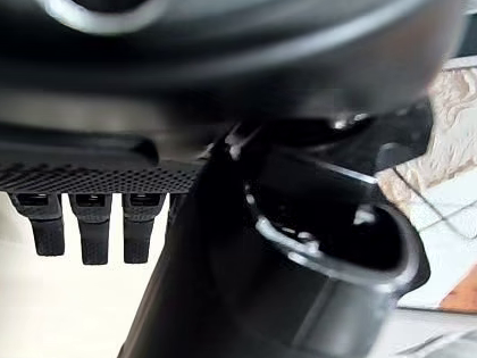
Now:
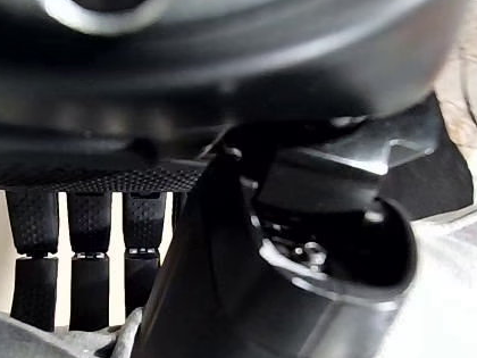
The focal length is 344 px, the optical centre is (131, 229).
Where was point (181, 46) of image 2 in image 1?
moved
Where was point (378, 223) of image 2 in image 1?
on the gripper
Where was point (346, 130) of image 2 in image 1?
on the gripper
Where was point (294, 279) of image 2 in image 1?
moved
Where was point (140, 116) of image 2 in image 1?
on the gripper
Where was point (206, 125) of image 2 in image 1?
on the gripper
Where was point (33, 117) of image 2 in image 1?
on the gripper
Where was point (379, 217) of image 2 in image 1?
on the gripper
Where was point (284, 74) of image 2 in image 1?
on the gripper
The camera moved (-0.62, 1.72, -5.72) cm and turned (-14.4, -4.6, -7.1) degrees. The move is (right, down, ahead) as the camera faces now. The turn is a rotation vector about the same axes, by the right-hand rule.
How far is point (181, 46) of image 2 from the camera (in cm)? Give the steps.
Same point in image 1: it moved, so can't triangulate
Estimated depth ≈ 4.7 cm
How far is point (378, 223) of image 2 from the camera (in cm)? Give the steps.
Same point in image 1: it moves with the camera, so can't triangulate
Estimated depth ≈ 6.5 cm
